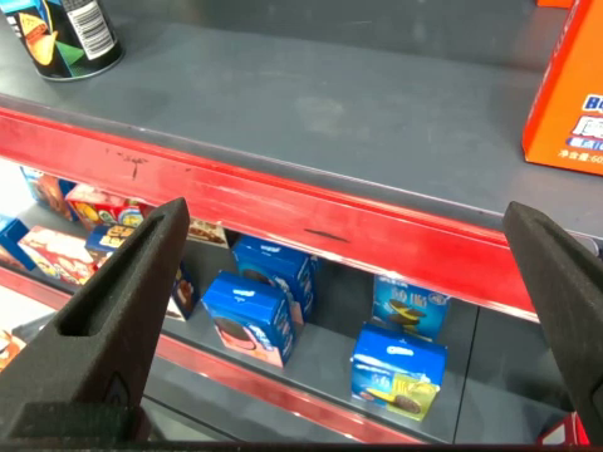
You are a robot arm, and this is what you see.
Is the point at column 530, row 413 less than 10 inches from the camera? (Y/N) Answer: N
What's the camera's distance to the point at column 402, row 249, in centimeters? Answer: The point at column 402, row 249 sits 21.6 centimeters from the camera.
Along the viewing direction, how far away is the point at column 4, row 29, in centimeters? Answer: The point at column 4, row 29 appears at a camera distance of 39.5 centimeters.
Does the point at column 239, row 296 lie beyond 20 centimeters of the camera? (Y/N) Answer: Y
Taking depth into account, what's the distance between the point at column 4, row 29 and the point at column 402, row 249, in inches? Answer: The estimated distance from the point at column 402, row 249 to the point at column 4, row 29 is 16.8 inches.
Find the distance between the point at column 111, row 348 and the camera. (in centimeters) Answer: The camera sees the point at column 111, row 348 at a depth of 7.5 centimeters.
